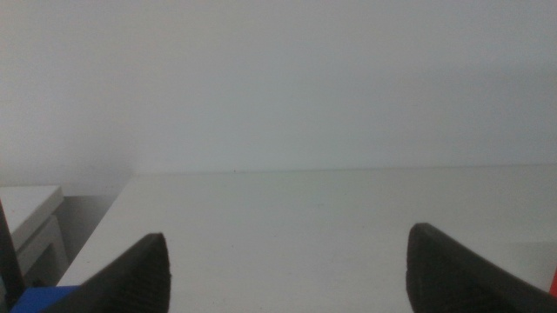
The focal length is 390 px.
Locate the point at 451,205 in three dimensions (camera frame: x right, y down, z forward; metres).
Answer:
(0.240, 0.068, 0.549)

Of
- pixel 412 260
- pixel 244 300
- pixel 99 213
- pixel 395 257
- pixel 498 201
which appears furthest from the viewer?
pixel 99 213

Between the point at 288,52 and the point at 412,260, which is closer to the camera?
the point at 412,260

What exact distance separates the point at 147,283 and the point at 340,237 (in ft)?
1.326

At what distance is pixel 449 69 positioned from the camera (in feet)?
1.989

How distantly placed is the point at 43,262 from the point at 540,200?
731 mm

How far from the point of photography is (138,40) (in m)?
0.580

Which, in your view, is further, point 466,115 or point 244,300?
point 466,115

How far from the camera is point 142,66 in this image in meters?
0.594

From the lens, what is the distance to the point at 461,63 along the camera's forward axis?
1.977 ft

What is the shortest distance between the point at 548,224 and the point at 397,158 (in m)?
0.230

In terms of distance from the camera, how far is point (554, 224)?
0.499m

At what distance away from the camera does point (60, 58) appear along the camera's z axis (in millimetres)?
587

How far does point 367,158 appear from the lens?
2.162 feet

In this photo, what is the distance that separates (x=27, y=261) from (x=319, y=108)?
0.473 meters

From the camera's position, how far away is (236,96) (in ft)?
2.015

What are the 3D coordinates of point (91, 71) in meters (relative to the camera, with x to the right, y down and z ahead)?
(-0.280, -0.128, 0.595)

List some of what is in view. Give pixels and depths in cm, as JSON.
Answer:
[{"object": "white block", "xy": [25, 216], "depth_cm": 53.2}]
